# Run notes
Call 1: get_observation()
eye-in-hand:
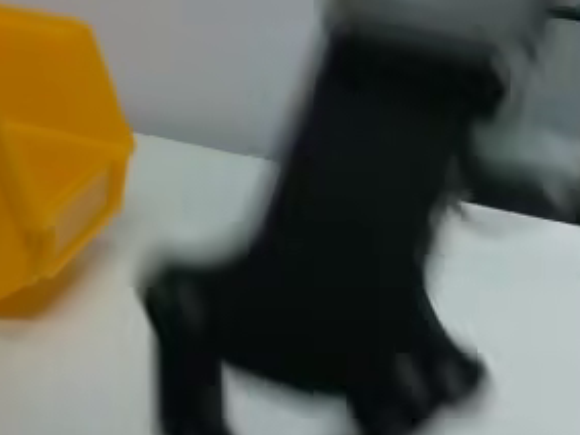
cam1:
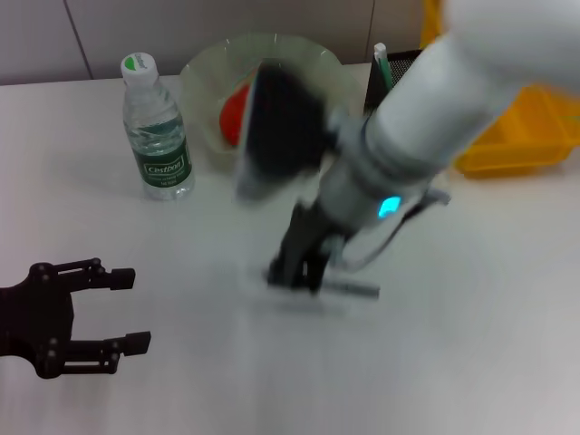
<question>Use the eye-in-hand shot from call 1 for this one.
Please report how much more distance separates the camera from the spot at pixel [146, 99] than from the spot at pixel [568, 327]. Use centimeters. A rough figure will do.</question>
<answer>24</answer>
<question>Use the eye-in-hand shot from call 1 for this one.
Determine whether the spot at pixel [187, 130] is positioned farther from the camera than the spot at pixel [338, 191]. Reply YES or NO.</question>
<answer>YES</answer>
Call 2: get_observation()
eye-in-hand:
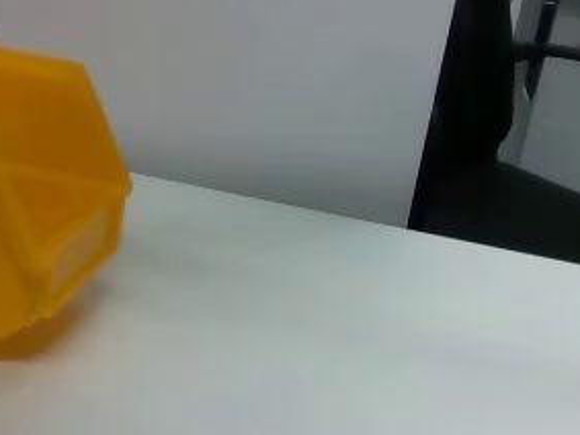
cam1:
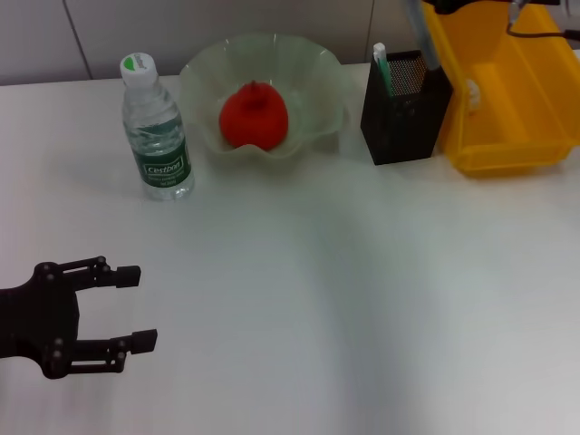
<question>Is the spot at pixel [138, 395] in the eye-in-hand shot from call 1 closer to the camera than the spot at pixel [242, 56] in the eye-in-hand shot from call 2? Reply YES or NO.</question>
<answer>YES</answer>
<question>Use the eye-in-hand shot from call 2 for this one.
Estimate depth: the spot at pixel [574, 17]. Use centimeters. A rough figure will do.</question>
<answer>250</answer>
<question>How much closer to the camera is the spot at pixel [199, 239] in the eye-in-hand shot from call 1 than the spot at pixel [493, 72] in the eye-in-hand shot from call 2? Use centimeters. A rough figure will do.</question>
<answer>130</answer>
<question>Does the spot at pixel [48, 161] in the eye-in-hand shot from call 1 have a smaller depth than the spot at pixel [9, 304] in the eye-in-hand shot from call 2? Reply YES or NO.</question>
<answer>NO</answer>
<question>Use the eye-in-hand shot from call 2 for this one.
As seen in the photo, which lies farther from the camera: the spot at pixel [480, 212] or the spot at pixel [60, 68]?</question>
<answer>spot at pixel [480, 212]</answer>
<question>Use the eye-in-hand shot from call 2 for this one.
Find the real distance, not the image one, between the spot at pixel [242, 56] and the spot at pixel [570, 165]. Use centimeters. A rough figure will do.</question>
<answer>175</answer>
